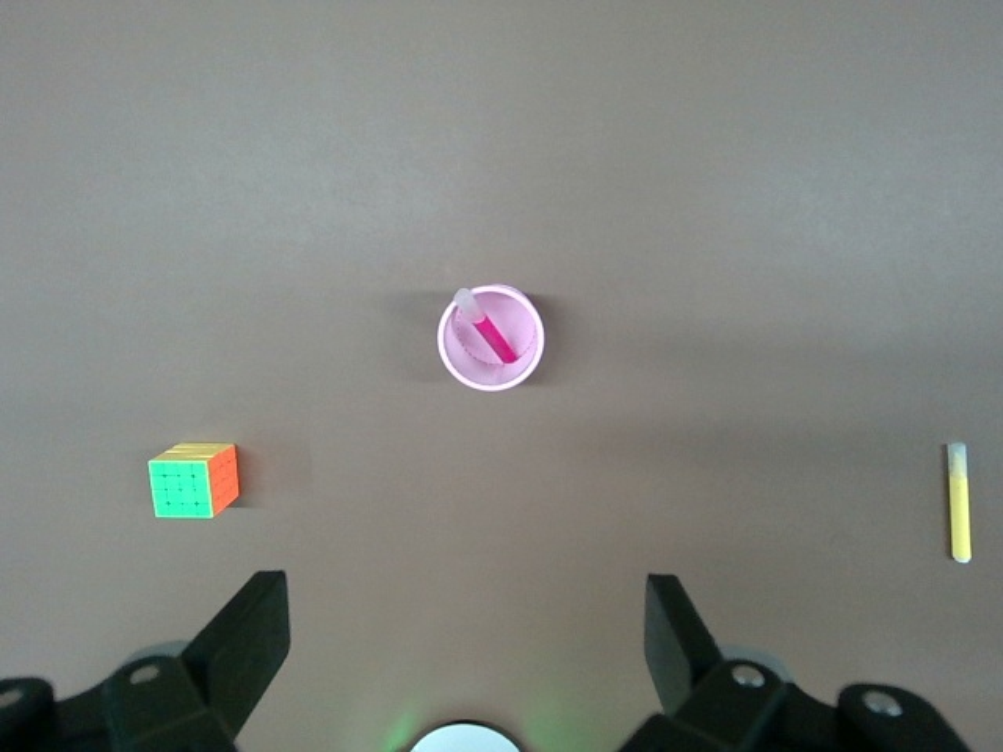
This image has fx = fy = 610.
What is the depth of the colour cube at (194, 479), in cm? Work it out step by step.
Actual size ≈ 7.6 cm
Edges: (194, 444), (194, 517)
Apparent size = 517 − 444 = 73 px
Depth = focal length × actual size / apparent size = 610 × 7.6 / 73 = 63.5 cm
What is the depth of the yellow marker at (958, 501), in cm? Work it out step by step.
Actual size ≈ 13.0 cm
Edges: (956, 442), (961, 561)
Apparent size = √((961 − 956)² + (561 − 442)²) = 119 px
Depth = focal length × actual size / apparent size = 610 × 13.0 / 119 = 66.6 cm
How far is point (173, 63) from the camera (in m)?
0.575
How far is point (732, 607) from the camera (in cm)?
66.3
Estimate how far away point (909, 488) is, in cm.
63.0
